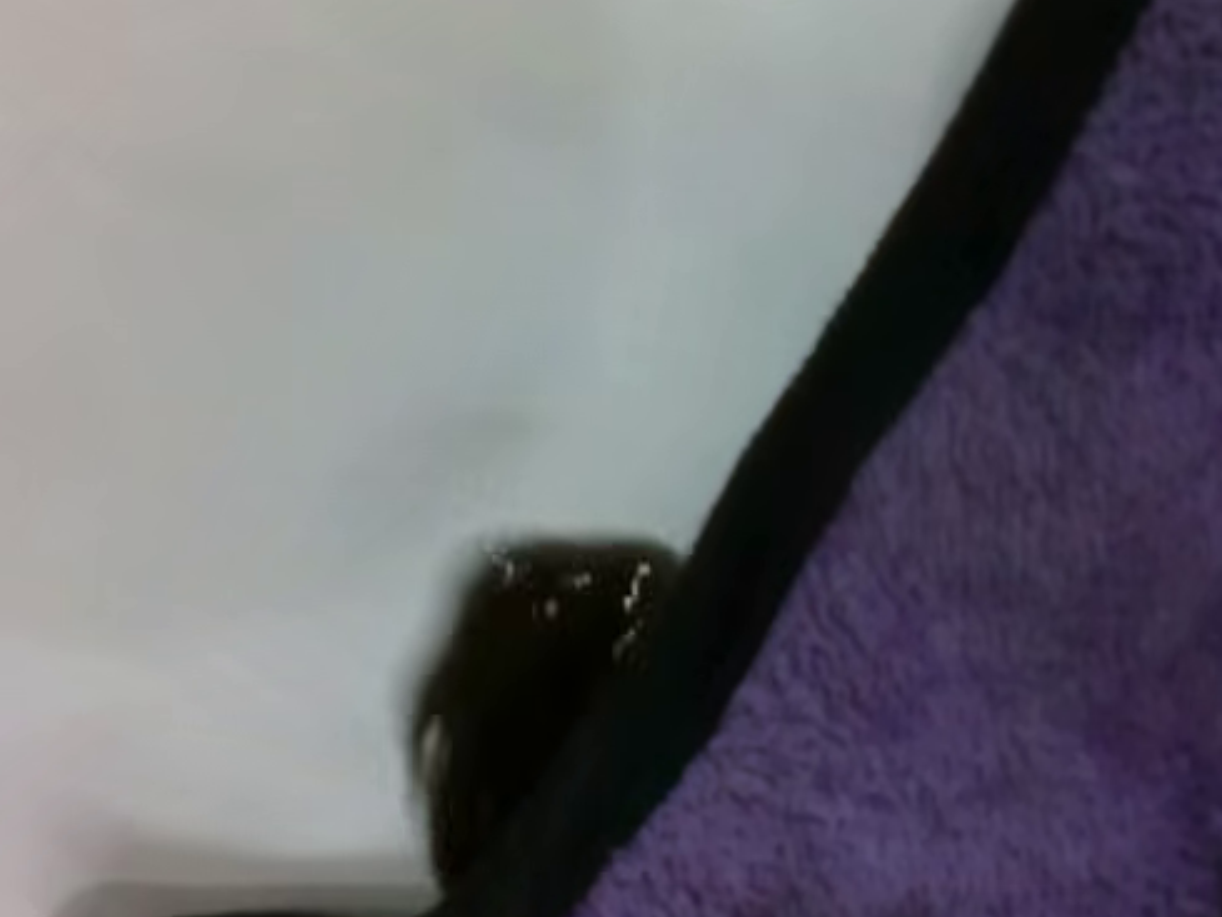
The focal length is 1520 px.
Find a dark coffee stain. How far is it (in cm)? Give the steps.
Location: (541, 665)
Endpoints: (425, 823), (603, 539)
Apparent size = sqrt((603 - 425)**2 + (823 - 539)**2) = 335 px
Physical size ~ 3.2 cm
Distance = focal length * physical size / apparent size = 1520 * 3.2 / 335 = 14.5 cm
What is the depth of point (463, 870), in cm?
14.5
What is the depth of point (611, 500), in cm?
13.2
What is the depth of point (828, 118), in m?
0.125
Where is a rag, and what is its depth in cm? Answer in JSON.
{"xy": [1098, 615], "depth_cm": 13.5}
